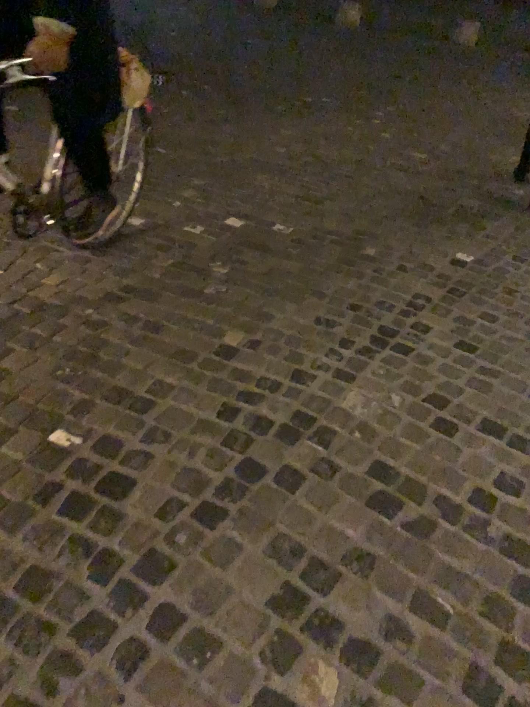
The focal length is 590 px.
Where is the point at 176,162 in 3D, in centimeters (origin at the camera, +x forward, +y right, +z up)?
(416, -62, 129)

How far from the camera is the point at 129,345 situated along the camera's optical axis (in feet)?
7.11

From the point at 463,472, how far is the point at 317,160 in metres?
3.33

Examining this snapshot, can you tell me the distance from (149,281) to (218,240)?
0.61 meters

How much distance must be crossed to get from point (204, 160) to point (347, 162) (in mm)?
1134

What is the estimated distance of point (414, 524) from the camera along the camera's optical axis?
1.61 meters

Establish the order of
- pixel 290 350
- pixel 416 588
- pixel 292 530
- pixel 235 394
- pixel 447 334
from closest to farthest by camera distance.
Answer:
pixel 416 588 < pixel 292 530 < pixel 235 394 < pixel 290 350 < pixel 447 334

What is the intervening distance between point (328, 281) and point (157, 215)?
1.10m

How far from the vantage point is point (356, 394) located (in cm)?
208

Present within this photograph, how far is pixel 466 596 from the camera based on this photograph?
1.43 m

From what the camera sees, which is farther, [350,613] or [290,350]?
[290,350]

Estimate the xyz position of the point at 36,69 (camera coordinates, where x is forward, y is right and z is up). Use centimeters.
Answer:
(200, -78, 94)

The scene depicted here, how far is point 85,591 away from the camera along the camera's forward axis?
133cm

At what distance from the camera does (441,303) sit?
276 centimetres

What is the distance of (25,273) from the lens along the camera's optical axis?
254 centimetres

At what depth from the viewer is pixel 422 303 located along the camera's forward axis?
2734 millimetres

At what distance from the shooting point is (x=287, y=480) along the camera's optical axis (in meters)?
1.70

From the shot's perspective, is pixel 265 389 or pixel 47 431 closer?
pixel 47 431

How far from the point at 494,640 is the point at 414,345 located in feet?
4.16

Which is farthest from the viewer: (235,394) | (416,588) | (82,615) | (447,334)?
(447,334)

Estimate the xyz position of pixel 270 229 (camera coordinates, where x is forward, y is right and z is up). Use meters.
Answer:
(3.29, 0.04, 0.65)

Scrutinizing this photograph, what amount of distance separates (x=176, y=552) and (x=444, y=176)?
3898 mm

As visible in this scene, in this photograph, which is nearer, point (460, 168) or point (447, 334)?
point (447, 334)
